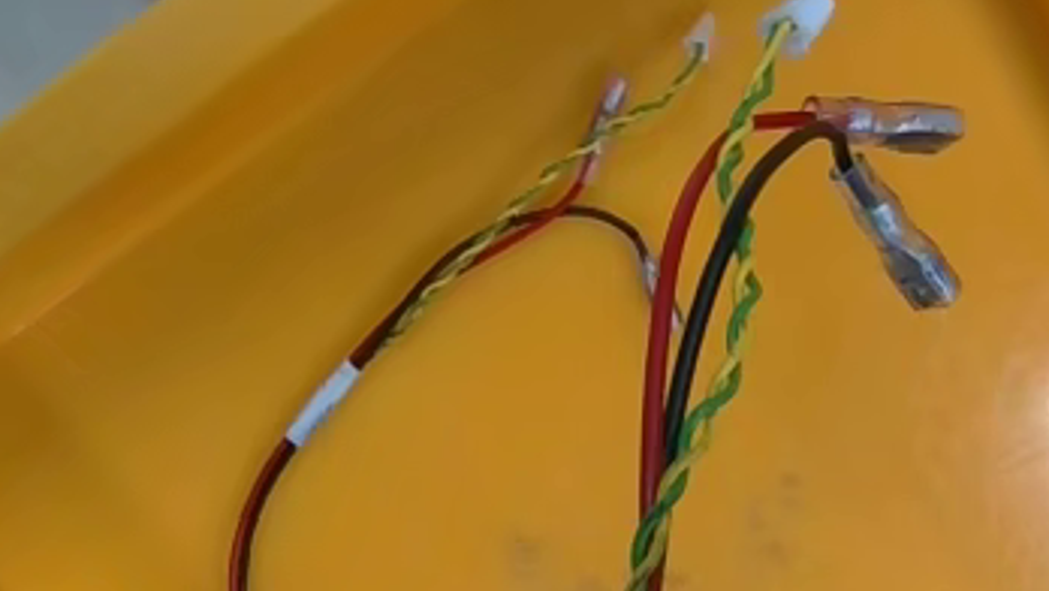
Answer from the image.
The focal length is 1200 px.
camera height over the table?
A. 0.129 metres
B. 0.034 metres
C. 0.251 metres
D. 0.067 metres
C.
